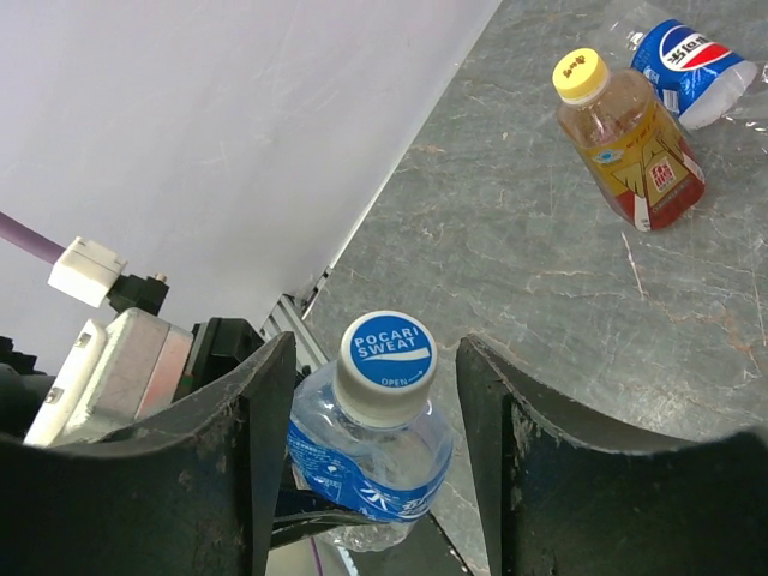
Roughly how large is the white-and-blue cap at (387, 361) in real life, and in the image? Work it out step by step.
Physical size ~ 3.6 cm
Opposite edges: (374, 426), (397, 312)
Apparent size = sqrt((397 - 374)**2 + (426 - 312)**2) = 116 px
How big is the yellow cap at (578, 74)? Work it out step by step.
Physical size ~ 3.1 cm
Opposite edges: (565, 56), (593, 94)
Apparent size = sqrt((593 - 565)**2 + (94 - 56)**2) = 47 px
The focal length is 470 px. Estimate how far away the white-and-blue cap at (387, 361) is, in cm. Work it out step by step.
Depth = focal length * physical size / apparent size = 470 * 3.6 / 116 = 14.6 cm
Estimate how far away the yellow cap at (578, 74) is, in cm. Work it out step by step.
Depth = focal length * physical size / apparent size = 470 * 3.1 / 47 = 31.0 cm
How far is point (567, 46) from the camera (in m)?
0.537
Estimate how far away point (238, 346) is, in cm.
21.7
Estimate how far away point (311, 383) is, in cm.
17.8
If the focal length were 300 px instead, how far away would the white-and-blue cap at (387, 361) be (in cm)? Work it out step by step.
Depth = focal length * physical size / apparent size = 300 * 3.6 / 116 = 9.3 cm
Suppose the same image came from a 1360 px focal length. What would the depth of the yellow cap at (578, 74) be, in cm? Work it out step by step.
Depth = focal length * physical size / apparent size = 1360 * 3.1 / 47 = 89.7 cm
